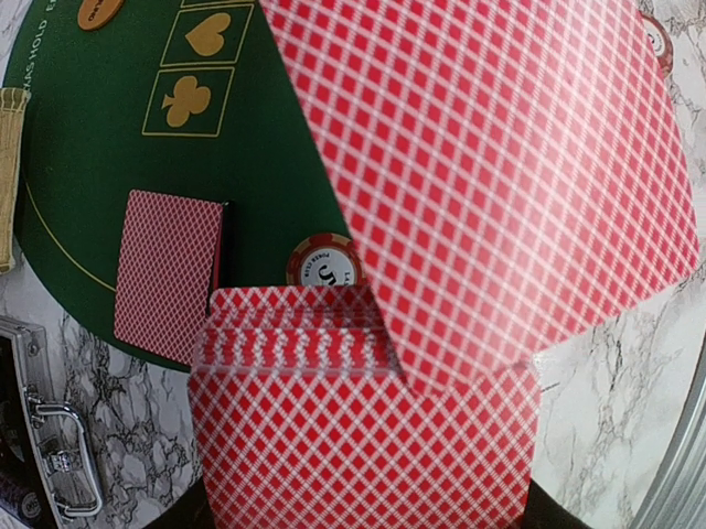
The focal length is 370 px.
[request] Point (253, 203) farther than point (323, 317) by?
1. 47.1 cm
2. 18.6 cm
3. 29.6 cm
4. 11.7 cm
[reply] 4. 11.7 cm
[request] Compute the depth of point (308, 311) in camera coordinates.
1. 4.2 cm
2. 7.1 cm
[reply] 2. 7.1 cm
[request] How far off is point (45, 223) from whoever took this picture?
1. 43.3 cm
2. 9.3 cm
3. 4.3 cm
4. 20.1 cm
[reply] 4. 20.1 cm
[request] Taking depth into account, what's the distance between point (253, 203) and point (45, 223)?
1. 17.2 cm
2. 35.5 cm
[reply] 1. 17.2 cm
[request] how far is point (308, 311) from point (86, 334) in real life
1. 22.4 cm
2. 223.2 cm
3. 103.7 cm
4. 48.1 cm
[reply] 1. 22.4 cm
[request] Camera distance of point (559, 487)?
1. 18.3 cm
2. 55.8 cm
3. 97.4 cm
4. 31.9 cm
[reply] 1. 18.3 cm
